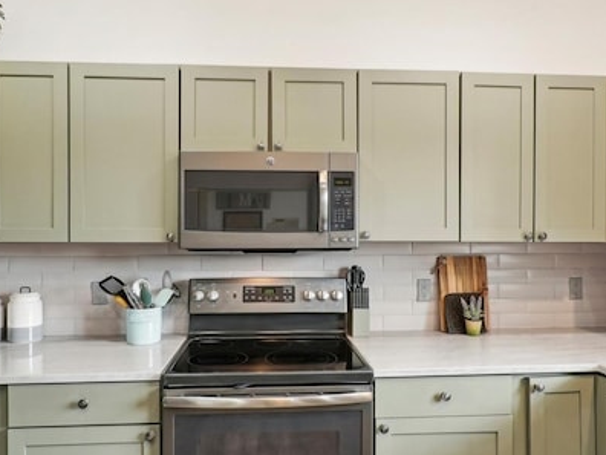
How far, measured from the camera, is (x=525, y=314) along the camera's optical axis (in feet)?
8.06

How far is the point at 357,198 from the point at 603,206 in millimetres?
1190

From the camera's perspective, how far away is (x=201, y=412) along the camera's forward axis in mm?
1637

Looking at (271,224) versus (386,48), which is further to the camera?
(386,48)

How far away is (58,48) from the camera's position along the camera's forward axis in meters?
2.29

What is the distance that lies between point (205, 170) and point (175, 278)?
2.09ft

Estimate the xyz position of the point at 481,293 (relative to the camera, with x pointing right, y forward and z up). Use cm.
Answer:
(94, 241, -35)

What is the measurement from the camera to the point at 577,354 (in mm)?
1901

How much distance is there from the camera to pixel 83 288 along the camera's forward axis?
228 cm

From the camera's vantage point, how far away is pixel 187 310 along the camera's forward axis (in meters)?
2.29

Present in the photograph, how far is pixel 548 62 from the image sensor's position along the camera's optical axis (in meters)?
2.48

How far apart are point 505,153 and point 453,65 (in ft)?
1.94

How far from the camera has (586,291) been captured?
2.49 metres

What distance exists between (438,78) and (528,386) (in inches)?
53.9

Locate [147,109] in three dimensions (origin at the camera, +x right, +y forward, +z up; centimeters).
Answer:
(-68, 204, 51)

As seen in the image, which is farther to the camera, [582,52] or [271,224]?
[582,52]

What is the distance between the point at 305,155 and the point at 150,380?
110cm

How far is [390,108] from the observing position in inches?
83.3

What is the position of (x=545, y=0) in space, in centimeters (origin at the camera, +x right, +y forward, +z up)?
(128, 250, 119)

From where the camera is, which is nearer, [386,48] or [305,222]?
[305,222]

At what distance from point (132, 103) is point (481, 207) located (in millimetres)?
1641
